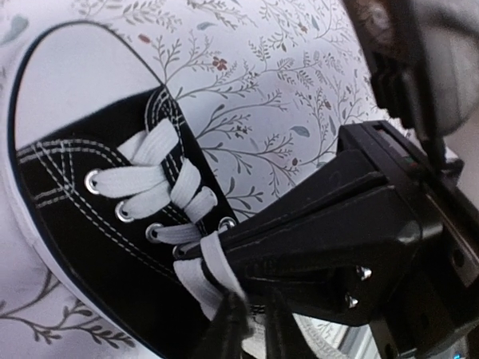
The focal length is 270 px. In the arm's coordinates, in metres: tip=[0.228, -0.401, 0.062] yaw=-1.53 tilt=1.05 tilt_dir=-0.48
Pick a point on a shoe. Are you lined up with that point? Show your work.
Shoe: pixel (112, 183)
Where the gripper would land if lowered straight down: (251, 301)
Error right in the image ~ -0.051 m
Error up in the image ~ 0.041 m
Image right, in the arm's axes = (cos(yaw), sin(yaw)) = (cos(-1.53), sin(-1.53)) = (0.041, -0.999)
Image up, in the arm's axes = (-sin(yaw), cos(yaw)) = (0.999, 0.041)
Move = error right * image right + error up * image up = -0.051 * (0.041, -0.999) + 0.041 * (0.999, 0.041) = (0.039, 0.053) m
New position = tip + move = (0.228, -0.401) + (0.039, 0.053) = (0.267, -0.348) m
Distance to move = sqrt(0.039**2 + 0.053**2) = 0.066 m
Lined up (within 0.02 m)? 0.066 >= 0.02, so no
